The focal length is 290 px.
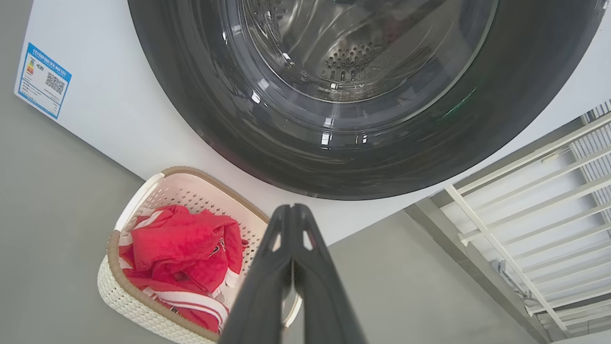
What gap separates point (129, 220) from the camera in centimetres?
36.9

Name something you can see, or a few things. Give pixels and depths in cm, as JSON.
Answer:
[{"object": "white barred rack", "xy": [562, 196], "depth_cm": 153.5}]

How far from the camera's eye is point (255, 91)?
1.324 feet

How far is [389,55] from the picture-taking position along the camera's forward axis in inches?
15.12

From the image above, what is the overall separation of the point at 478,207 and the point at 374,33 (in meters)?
1.697

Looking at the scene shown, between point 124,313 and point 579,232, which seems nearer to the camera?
point 124,313

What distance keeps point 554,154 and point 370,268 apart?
3.795 feet

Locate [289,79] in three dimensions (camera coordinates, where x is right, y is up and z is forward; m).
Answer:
(-0.023, 0.135, 0.421)

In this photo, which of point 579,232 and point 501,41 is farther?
point 579,232

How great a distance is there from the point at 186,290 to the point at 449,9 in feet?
1.691

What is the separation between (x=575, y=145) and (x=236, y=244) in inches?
67.08

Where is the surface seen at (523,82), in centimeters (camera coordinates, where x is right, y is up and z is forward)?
(24.8, 10.2, 33.1)

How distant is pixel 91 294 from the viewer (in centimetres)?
41.1

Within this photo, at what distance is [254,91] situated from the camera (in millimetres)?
404

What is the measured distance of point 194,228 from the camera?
0.406 meters

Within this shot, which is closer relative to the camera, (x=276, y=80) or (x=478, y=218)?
(x=276, y=80)

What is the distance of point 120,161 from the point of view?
1.736ft

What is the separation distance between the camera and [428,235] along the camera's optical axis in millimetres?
1700
